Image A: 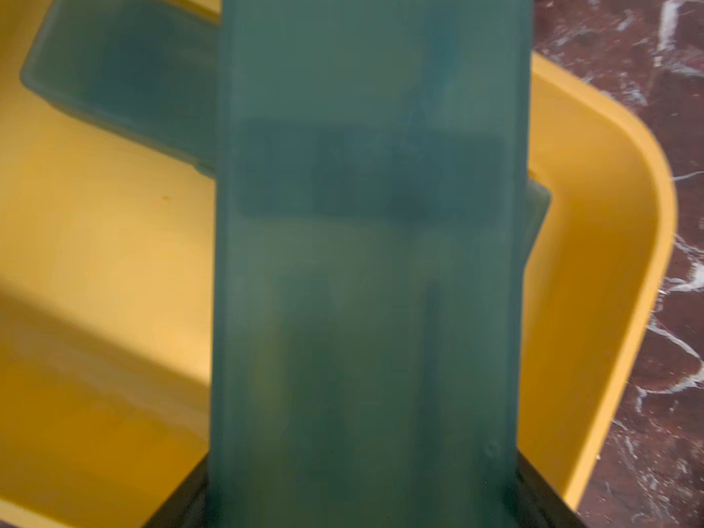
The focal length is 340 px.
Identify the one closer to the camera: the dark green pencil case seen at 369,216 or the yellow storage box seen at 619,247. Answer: the dark green pencil case
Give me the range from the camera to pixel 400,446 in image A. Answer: 7.5 cm
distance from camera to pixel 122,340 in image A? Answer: 20.4 cm
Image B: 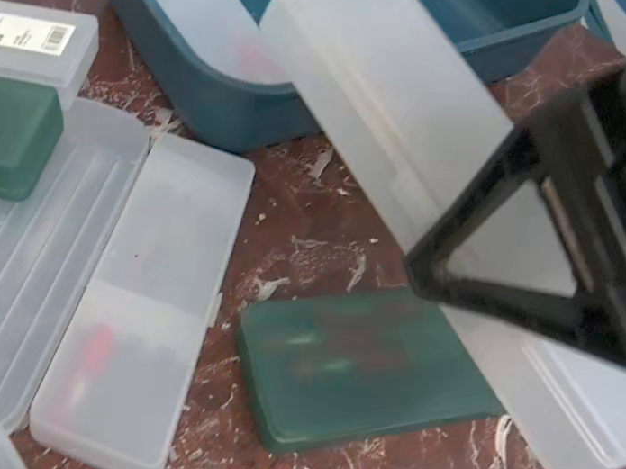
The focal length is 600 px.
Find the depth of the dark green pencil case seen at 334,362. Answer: 33.2 cm
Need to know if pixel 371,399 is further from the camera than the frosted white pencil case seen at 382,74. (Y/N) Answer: Y
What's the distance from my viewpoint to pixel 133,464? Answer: 26.7 cm
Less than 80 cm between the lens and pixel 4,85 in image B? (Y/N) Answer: Y
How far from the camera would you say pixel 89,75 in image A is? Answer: 17.1 cm
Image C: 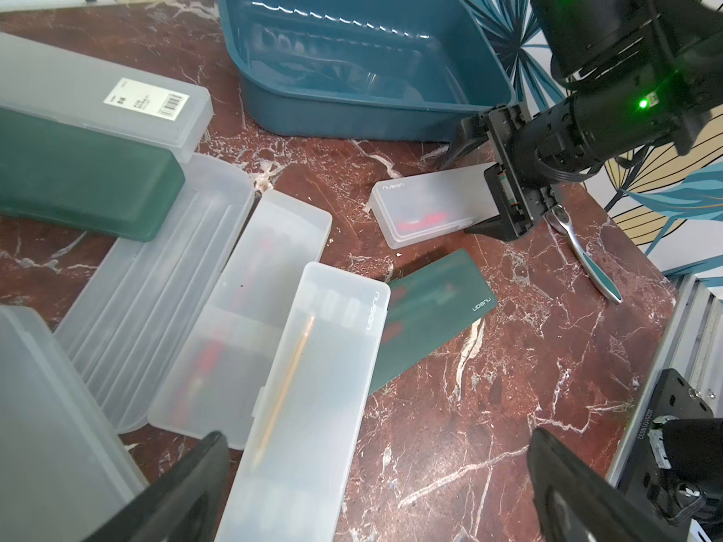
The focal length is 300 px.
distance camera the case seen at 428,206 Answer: 34.4 cm
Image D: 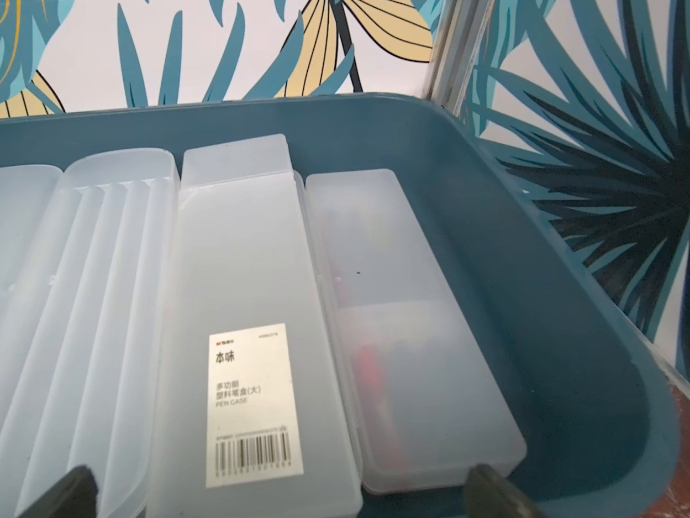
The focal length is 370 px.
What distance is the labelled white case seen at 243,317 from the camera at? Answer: 15.9 cm
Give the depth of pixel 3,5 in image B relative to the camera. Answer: 38.7 cm
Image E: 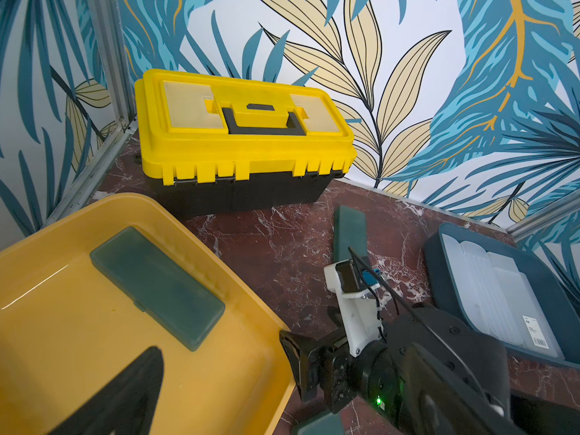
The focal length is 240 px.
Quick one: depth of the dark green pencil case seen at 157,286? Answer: 34.1 cm
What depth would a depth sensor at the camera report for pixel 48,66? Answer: 34.6 cm
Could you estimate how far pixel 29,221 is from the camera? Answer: 37.5 cm
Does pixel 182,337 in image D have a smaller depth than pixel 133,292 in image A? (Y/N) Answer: Y
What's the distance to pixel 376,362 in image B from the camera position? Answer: 34.1 cm
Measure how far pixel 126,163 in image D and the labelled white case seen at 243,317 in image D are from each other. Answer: 15.3 cm
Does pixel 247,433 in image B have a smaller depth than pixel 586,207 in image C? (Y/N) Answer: Y
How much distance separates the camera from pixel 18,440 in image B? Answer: 27.5 cm
